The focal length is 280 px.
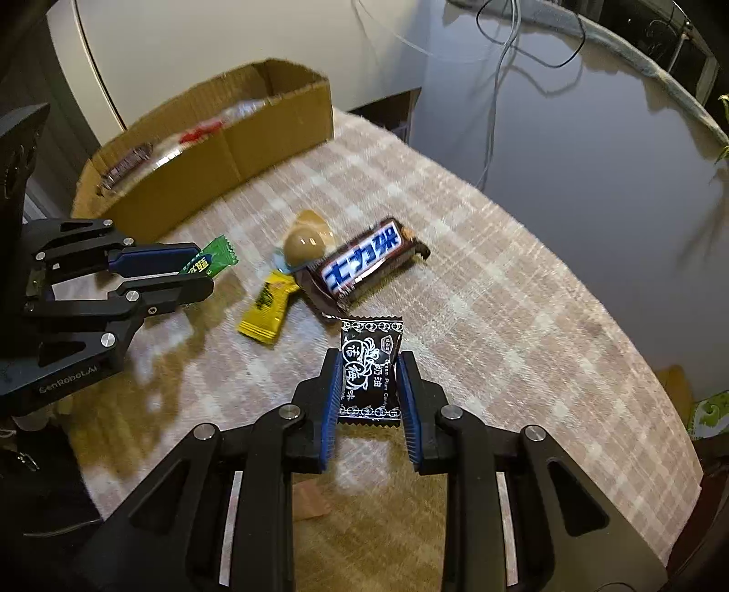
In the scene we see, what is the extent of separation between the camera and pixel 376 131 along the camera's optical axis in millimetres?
249

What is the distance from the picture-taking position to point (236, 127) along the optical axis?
168 mm

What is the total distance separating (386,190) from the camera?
0.692 ft

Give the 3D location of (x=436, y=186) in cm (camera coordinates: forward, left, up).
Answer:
(21.3, -5.7, 8.3)

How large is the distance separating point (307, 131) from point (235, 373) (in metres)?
0.204

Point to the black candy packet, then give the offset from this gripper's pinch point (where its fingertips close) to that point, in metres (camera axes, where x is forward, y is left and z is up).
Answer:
[370,371], offset (-0.012, -0.001, 0.001)

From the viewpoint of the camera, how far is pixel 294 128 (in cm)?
20.6

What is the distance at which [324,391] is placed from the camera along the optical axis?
0.089 meters

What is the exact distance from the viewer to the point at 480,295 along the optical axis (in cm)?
17.0

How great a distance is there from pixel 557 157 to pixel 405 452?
1.925 feet

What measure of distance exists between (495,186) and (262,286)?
634 mm

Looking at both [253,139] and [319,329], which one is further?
[253,139]

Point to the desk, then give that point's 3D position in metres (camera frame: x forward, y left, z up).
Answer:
(524, 291), at (0.170, -0.108, -0.002)

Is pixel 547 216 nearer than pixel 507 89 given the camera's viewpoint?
No

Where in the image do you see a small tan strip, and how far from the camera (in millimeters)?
(310, 501), 116 millimeters

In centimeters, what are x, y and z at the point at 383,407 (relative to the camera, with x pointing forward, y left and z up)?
(11.4, -0.8, -5.1)

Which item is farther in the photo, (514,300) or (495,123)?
(495,123)

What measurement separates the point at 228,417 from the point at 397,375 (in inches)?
4.05

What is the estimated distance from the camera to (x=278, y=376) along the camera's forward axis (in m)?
0.149

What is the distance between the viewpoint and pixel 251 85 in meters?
0.271
